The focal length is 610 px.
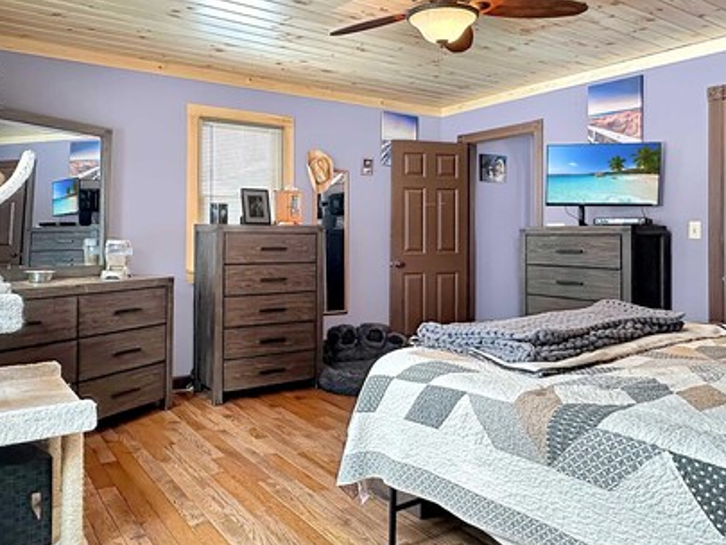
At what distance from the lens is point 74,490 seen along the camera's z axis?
198 centimetres

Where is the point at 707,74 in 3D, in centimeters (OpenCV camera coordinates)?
(204, -119, 362)

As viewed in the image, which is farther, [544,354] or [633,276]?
[633,276]

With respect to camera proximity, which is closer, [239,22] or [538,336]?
[538,336]

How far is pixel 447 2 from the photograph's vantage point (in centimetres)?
223

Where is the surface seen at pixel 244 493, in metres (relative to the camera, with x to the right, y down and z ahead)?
(-0.49, 0.91, 2.56)

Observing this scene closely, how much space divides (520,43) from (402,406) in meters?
2.55

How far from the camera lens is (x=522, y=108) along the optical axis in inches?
185

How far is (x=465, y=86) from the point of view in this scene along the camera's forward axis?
4.61 metres

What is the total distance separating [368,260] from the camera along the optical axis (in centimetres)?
504

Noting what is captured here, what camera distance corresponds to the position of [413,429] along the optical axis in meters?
1.84

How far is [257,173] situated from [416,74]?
1.38m

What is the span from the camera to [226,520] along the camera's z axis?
91.3 inches

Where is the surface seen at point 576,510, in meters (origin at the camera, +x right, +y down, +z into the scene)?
(0.48, 0.53, 1.44)

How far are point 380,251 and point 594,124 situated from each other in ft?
6.26

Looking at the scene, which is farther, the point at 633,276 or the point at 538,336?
the point at 633,276

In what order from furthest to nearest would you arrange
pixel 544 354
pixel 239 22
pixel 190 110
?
1. pixel 190 110
2. pixel 239 22
3. pixel 544 354

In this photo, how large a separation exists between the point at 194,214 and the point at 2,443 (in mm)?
2533

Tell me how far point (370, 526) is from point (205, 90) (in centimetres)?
310

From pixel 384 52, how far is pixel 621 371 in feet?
8.56

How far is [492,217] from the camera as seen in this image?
5.69 m

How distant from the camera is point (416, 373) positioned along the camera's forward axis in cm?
193

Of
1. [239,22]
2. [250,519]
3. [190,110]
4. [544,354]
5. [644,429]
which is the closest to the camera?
[644,429]
